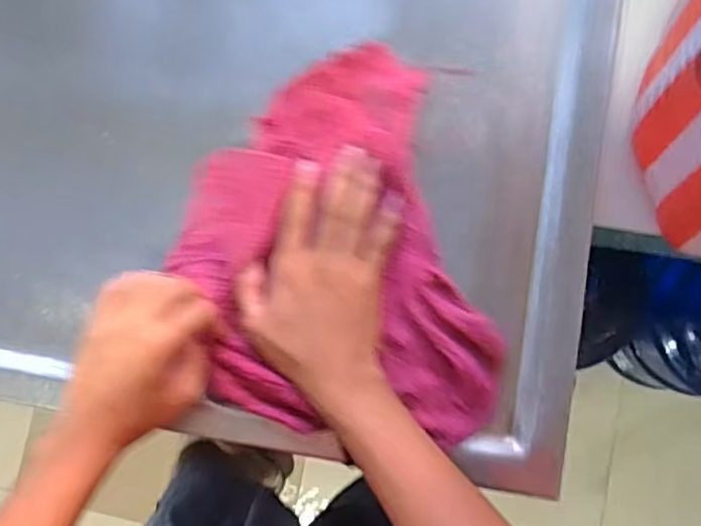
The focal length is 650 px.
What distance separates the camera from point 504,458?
0.47m

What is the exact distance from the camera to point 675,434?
1272 mm

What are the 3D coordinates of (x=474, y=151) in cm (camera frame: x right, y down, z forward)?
(9.5, -8.5, 49.8)

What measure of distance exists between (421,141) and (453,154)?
0.090 ft

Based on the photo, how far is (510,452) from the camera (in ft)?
1.53

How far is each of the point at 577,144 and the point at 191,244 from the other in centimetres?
30.2

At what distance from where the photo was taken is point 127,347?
0.43 meters

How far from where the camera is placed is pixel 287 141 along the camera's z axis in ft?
1.64

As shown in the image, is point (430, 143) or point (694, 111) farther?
point (430, 143)

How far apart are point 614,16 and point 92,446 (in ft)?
1.57

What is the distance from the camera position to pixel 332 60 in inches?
19.60

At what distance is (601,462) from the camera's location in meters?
1.28

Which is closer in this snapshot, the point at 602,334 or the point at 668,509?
the point at 602,334

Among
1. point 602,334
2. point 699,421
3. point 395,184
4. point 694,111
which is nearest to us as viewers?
point 694,111

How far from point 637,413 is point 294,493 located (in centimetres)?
69.0

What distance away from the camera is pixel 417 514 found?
1.333 feet

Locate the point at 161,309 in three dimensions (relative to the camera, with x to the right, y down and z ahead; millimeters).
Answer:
(-128, 32, 441)

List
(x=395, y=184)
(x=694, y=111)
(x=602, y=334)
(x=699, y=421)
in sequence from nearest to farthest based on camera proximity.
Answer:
(x=694, y=111) → (x=395, y=184) → (x=602, y=334) → (x=699, y=421)

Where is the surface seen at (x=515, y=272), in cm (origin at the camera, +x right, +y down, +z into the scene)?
(12.2, 0.7, 48.3)

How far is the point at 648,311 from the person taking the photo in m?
0.97

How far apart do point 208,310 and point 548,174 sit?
0.881 feet

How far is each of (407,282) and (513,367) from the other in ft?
0.33
